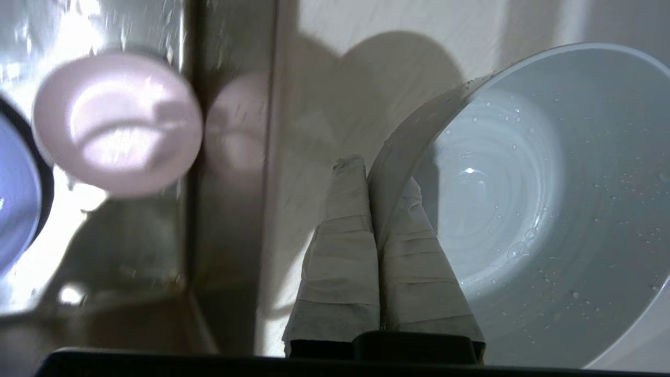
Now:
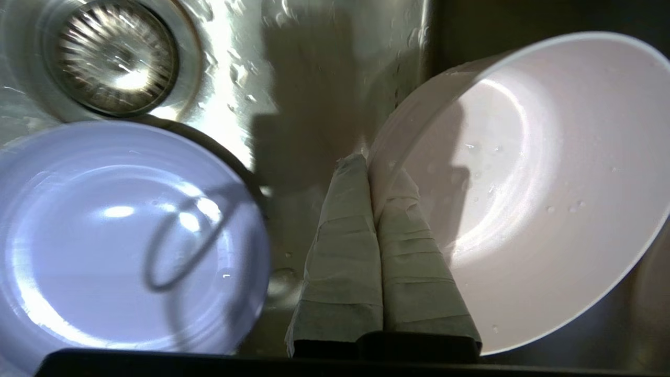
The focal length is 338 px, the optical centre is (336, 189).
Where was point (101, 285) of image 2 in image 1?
out of view
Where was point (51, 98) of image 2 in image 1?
out of view
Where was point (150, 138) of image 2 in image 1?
out of view
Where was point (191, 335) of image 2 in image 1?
out of view
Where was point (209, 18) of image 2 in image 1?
out of view
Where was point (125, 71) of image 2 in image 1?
out of view
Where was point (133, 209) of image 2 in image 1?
out of view
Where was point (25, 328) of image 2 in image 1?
out of view
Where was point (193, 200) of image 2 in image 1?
out of view
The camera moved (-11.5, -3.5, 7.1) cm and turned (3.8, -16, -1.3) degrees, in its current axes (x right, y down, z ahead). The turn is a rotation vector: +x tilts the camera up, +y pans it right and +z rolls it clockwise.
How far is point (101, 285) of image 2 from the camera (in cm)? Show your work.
Same point in image 1: out of view, so can't triangulate
Depth ≈ 25.9 cm
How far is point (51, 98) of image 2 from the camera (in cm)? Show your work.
Same point in image 1: out of view, so can't triangulate
Depth ≈ 24.2 cm
